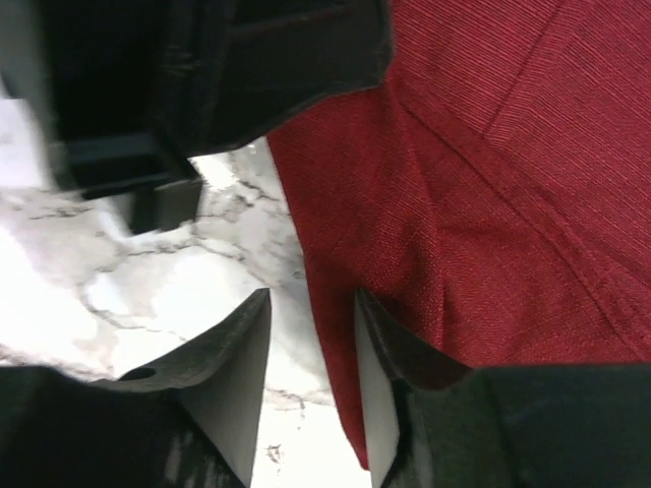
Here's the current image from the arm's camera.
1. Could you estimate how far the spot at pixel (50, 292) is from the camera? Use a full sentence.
The spot at pixel (50, 292) appears at a camera distance of 17.0cm.
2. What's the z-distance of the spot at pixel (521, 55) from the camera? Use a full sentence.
The camera is separated from the spot at pixel (521, 55) by 13.5cm.
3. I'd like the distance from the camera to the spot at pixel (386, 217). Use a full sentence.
The z-distance from the camera to the spot at pixel (386, 217) is 13.6cm.
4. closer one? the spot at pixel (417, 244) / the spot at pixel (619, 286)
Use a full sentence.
Of the spot at pixel (417, 244) and the spot at pixel (619, 286), the shallower in depth is the spot at pixel (417, 244).
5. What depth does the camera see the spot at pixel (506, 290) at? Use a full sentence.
In this image, the depth of the spot at pixel (506, 290) is roughly 16.0cm.
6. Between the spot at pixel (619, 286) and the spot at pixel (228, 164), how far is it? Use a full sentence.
Between the spot at pixel (228, 164) and the spot at pixel (619, 286), the distance is 16.4cm.
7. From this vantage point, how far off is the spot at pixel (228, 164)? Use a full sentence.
The camera sees the spot at pixel (228, 164) at a depth of 15.0cm.
